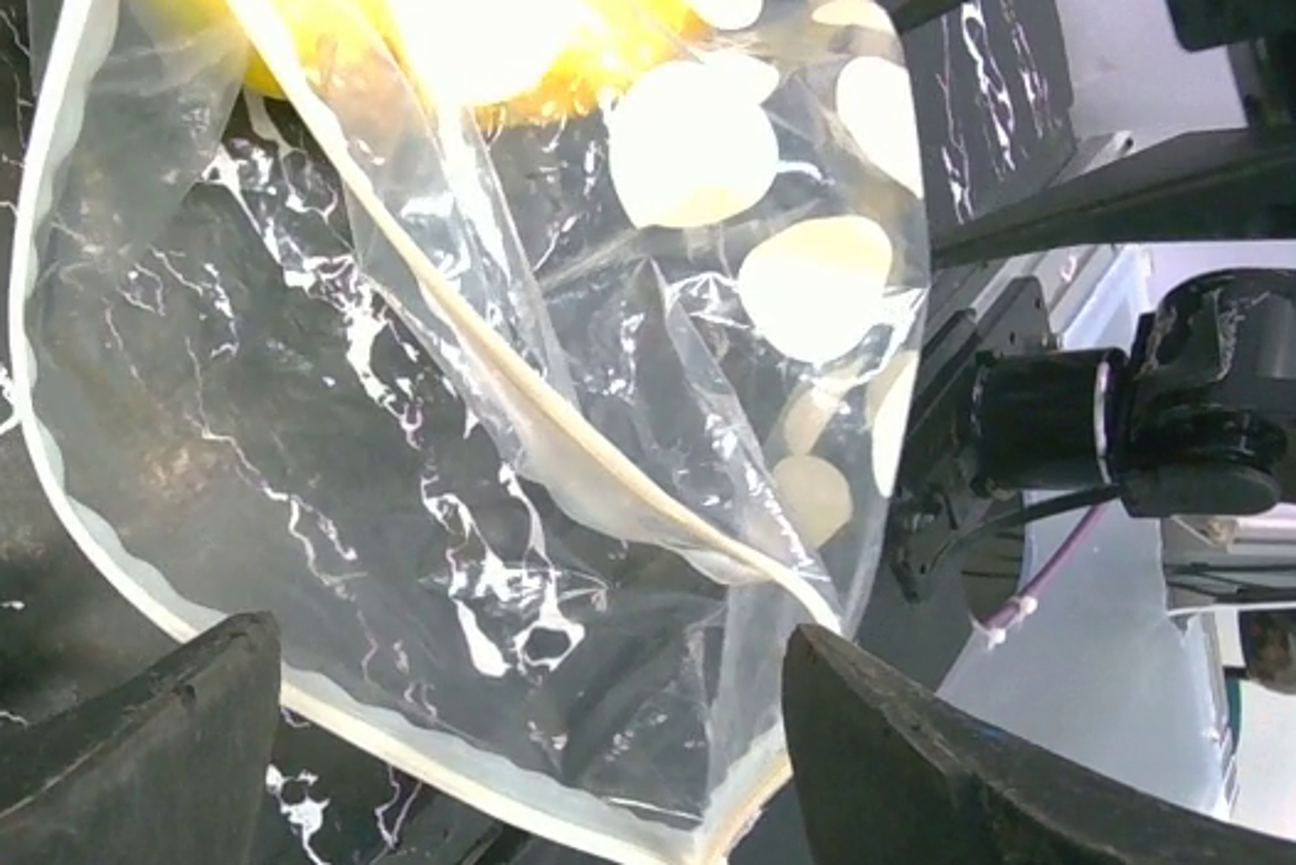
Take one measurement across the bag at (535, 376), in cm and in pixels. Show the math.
Real span ≈ 17.1 cm
Endpoints: (14, 289), (901, 437)
Span in the image = sqrt((901 - 14)^2 + (437 - 289)^2) = 899 px
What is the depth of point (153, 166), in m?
0.214
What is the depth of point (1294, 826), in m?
2.512
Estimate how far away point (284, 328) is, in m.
0.238
